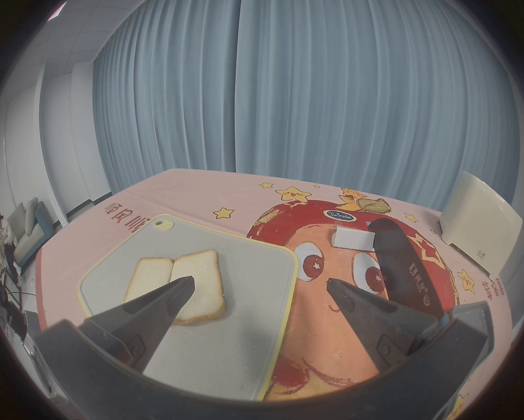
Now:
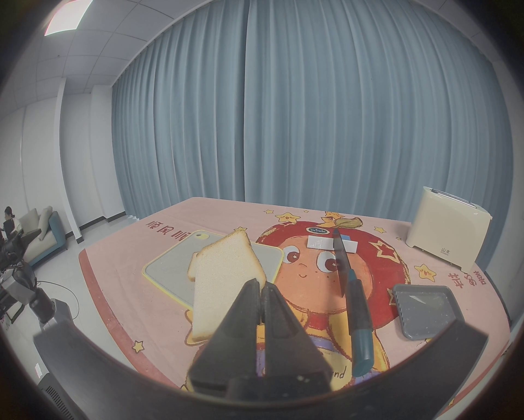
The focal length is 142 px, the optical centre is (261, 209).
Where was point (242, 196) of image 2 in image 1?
[233, 166]
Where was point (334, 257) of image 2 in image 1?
[377, 265]
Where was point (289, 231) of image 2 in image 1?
[300, 215]
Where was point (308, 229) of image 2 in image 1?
[326, 213]
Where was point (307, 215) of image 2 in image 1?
[320, 191]
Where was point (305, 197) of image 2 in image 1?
[306, 170]
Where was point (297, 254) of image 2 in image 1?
[320, 261]
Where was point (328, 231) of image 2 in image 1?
[355, 217]
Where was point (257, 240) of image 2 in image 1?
[250, 233]
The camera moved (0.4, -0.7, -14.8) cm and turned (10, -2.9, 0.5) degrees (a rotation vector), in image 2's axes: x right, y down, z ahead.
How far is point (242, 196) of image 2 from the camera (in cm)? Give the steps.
Same point in image 1: (233, 166)
Lens distortion: small
Corrected for the turn = (233, 166) rotated by (-10, 2.9, -0.5) degrees = (241, 192)
Shift in y = 192 − 196 = -4 px, too small to triangulate
Estimated depth ≈ 118.6 cm
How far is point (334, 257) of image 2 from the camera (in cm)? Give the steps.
Same point in image 1: (377, 265)
Lens distortion: too large to triangulate
Estimated depth ≈ 27.6 cm
